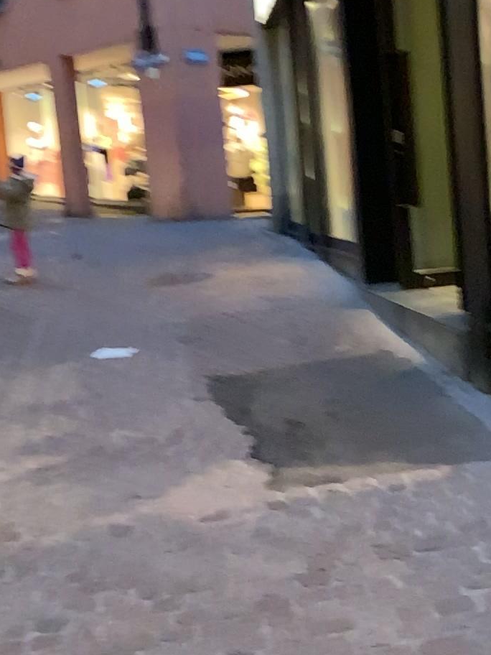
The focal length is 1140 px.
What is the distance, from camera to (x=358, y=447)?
175 inches

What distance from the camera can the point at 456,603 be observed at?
2994 millimetres

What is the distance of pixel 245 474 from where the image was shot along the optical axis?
4.33 meters

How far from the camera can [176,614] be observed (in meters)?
3.16

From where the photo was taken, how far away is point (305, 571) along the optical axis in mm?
3349
